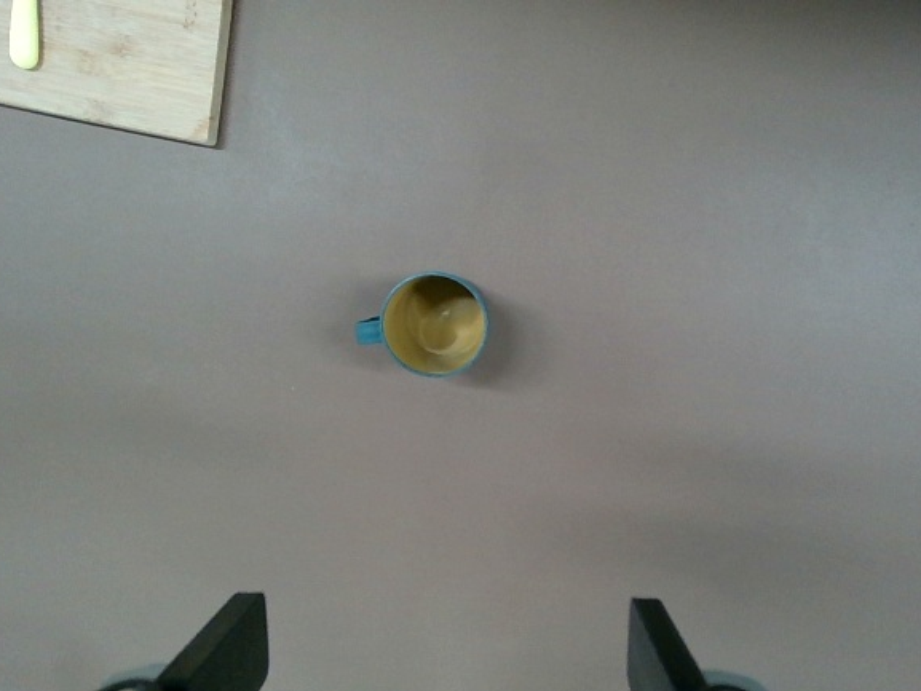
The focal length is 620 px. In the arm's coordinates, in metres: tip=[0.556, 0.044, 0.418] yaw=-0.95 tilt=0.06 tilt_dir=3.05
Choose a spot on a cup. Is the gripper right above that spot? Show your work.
Cup: pixel (431, 326)
Going straight down, the gripper lands at: (494, 378)
Error right in the picture ≈ -0.057 m
Error up in the picture ≈ 0.049 m
Picture right, in the arm's axes = (cos(yaw), sin(yaw)) = (cos(-0.95), sin(-0.95)) = (0.582, -0.813)
Picture up, in the arm's axes = (-sin(yaw), cos(yaw)) = (0.813, 0.582)
Move = error right × picture right + error up × picture up = -0.057 × (0.582, -0.813) + 0.049 × (0.813, 0.582) = (0.007, 0.075) m
Goal = tip + move = (0.556, 0.044) + (0.007, 0.075) = (0.563, 0.119) m
Distance to move = √(0.007² + 0.075²) = 0.075 m
Lined up (within 0.02 m)? 0.075 ≥ 0.02, so no
